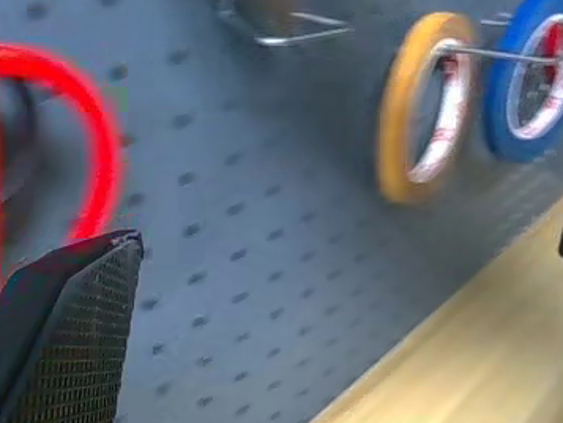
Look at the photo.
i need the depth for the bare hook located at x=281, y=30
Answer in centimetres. 24.4
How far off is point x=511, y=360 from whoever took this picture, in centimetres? 42.2
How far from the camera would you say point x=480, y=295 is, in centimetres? 47.8
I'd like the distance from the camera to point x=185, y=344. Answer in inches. 10.6
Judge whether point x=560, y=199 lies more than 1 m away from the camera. nope
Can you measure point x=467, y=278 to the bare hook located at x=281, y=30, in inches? 12.2
